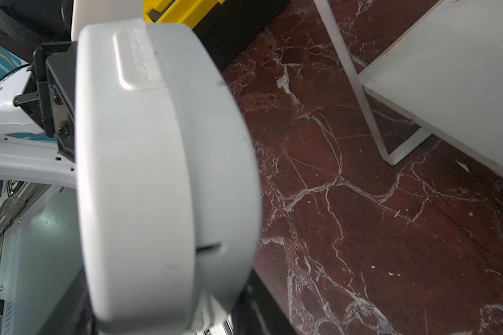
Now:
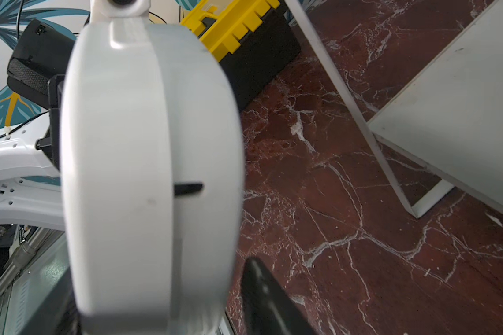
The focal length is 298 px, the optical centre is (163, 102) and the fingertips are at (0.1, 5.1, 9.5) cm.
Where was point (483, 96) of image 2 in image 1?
[475, 49]
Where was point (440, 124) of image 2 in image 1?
[430, 77]
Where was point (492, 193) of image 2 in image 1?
[473, 144]
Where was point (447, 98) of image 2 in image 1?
[439, 52]
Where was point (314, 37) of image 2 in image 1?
out of view
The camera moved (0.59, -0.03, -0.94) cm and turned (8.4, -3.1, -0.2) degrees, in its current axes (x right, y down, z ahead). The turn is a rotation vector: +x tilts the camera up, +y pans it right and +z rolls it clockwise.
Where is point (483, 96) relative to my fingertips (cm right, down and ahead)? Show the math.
In image 1: (475, 49)
Lens distortion: small
Corrected for the turn = (475, 49) rotated by (-8.4, 3.1, 0.2) degrees = (506, 93)
Parallax in x = 506 - 483 = 23 px
Pixels from centre = 506 - 163 = 343 px
Depth = (focal length * move right - pixels from centre * move ahead) / parallax = (298 * 0.59 - 343 * (-0.94)) / 23 = (175.82 - (-322.42)) / 23 = 498.24 / 23 = 21.7 cm
Right of the camera = (x - centre x) * depth / focal length = (483 - 163) * 21.7 / 298 = 23.3 cm
Down from the camera = (y - centre y) * depth / focal length = (96 - 102) * 21.7 / 298 = -0.4 cm
Offset = (right, down, depth) - fingertips = (23.3, -0.4, 21.7) - (0.1, 5.1, 9.5) = (23.2, -5.5, 12.2) cm
Would the fingertips close on that exact spot? no
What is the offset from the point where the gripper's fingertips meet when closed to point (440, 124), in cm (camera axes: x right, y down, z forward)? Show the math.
In image 1: (430, 77)
Lens distortion: small
Corrected for the turn = (430, 77) rotated by (-8.4, 3.1, 0.2) degrees = (460, 122)
Parallax in x = 460 - 440 = 20 px
Pixels from centre = 460 - 163 = 297 px
Depth = (focal length * move right - pixels from centre * move ahead) / parallax = (298 * 0.59 - 297 * (-0.94)) / 20 = (175.82 - (-279.18)) / 20 = 455 / 20 = 22.8 cm
Right of the camera = (x - centre x) * depth / focal length = (440 - 163) * 22.8 / 298 = 21.2 cm
Down from the camera = (y - centre y) * depth / focal length = (124 - 102) * 22.8 / 298 = 1.7 cm
Offset = (right, down, depth) - fingertips = (21.2, 1.7, 22.8) - (0.1, 5.1, 9.5) = (21.1, -3.4, 13.3) cm
Would the fingertips close on that exact spot? no
